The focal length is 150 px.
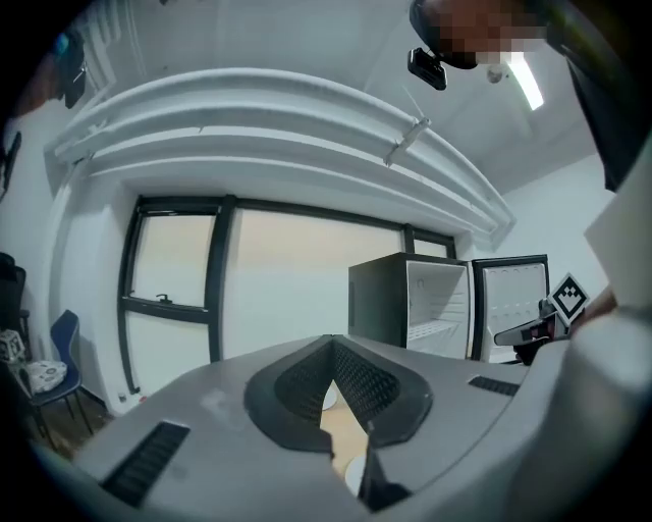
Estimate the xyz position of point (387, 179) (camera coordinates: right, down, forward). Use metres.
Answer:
(0.484, -0.663, 1.138)

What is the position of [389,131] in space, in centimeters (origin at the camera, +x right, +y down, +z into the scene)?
(35.6, -75.7, 70.8)

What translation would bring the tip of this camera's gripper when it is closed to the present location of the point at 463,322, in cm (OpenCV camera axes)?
(54.9, 20.5, 38.4)

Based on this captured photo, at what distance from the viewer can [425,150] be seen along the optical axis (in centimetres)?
80.1

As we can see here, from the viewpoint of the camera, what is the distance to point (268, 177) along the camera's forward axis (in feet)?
2.850

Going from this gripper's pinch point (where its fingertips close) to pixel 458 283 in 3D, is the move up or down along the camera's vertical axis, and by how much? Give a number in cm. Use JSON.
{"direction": "down", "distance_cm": 4.6}

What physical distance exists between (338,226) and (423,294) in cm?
85.8

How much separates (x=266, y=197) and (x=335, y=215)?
57.3 centimetres

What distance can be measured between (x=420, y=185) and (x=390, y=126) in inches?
26.70

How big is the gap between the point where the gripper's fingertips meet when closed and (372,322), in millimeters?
443

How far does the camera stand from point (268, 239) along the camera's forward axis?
111.0 cm

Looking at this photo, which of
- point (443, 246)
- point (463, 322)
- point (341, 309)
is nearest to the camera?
point (463, 322)

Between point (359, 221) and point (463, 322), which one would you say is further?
point (359, 221)

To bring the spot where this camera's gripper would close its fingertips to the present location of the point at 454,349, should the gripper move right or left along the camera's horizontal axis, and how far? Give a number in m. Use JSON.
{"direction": "right", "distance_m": 0.535}

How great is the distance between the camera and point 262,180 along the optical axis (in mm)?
887

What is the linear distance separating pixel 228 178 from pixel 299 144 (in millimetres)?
506

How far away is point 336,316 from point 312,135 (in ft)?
4.063

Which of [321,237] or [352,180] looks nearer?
[352,180]

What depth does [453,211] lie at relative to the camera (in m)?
1.425

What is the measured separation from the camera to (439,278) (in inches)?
24.79

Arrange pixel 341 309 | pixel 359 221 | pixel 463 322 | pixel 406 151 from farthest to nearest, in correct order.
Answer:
pixel 359 221
pixel 341 309
pixel 406 151
pixel 463 322

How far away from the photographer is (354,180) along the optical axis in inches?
41.66

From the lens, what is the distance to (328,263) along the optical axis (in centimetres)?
121.2

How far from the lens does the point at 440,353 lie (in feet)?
1.826

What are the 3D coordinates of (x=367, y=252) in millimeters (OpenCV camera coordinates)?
(342, -73, 1338)

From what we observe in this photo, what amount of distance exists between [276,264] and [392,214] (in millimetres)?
1087

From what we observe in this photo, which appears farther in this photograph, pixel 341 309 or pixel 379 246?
pixel 379 246
